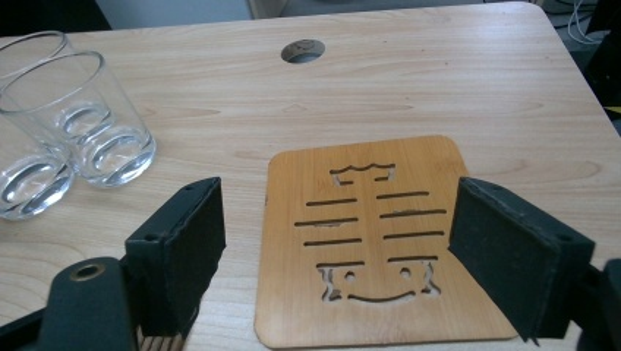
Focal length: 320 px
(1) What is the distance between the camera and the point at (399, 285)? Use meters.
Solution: I'd say 0.177m.
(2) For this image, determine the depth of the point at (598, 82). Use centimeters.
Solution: Approximately 103.7cm.
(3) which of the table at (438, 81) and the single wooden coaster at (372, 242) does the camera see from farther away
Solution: Looks like the table.
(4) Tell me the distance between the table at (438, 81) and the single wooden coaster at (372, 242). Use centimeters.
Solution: Straight line: 17.2cm.
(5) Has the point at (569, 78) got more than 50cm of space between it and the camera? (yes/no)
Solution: No.
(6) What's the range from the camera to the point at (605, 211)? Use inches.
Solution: Close to 7.3in.
